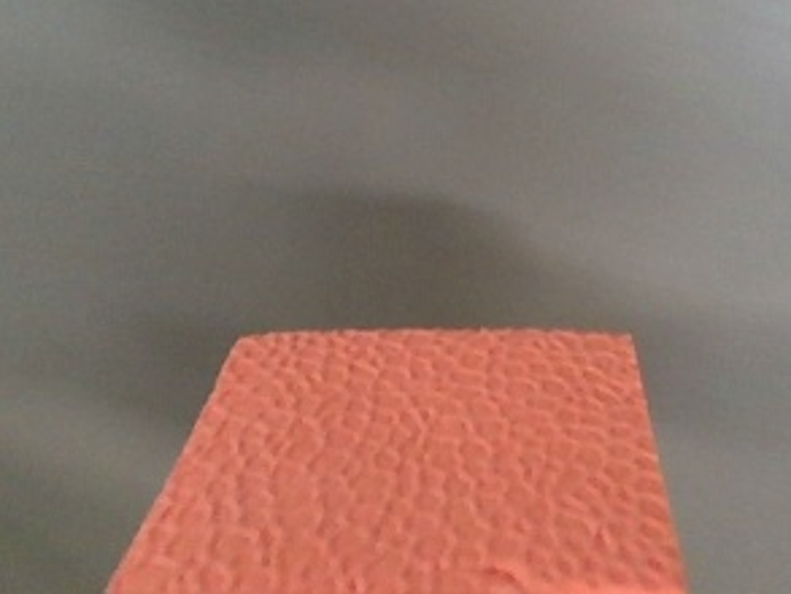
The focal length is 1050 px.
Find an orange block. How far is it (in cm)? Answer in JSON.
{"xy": [398, 584], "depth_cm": 10.9}
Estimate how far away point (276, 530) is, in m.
0.12
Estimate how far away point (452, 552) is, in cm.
11.4
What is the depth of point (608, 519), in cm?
11.9
